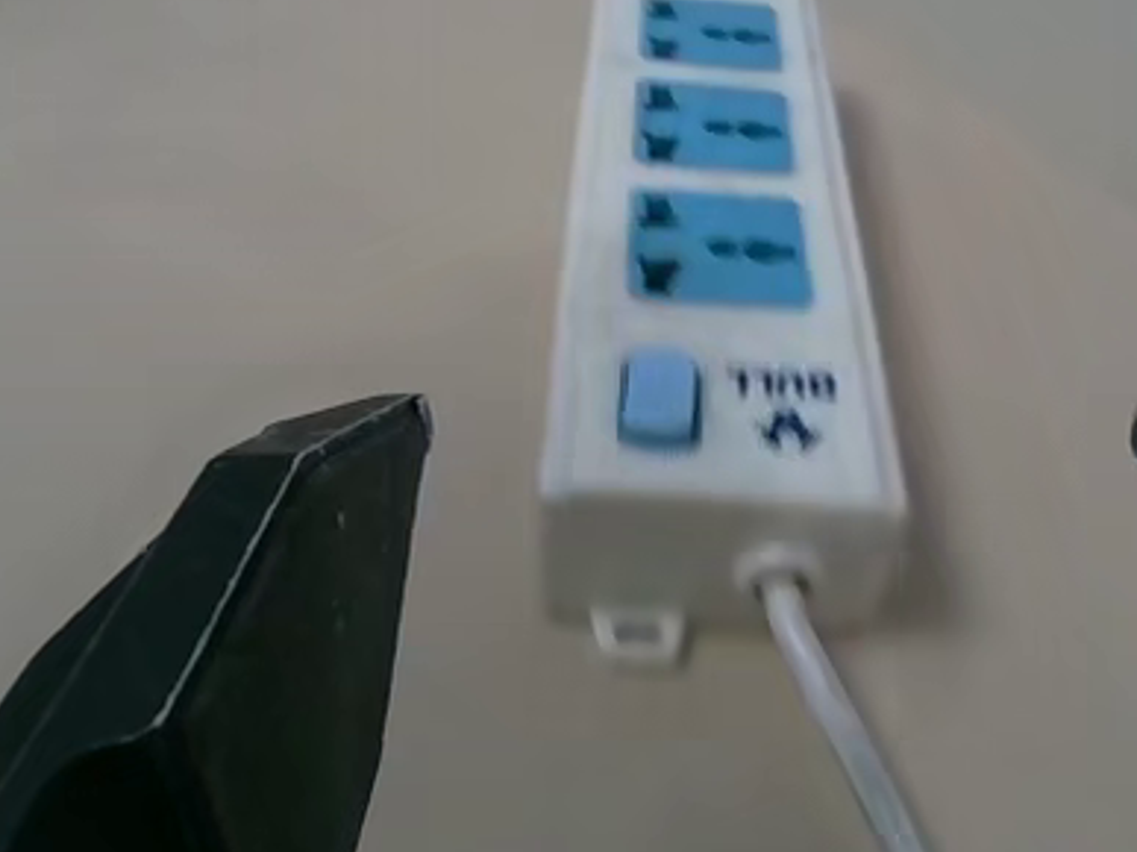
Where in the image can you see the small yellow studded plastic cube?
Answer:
I don't see the small yellow studded plastic cube anywhere in the frame.
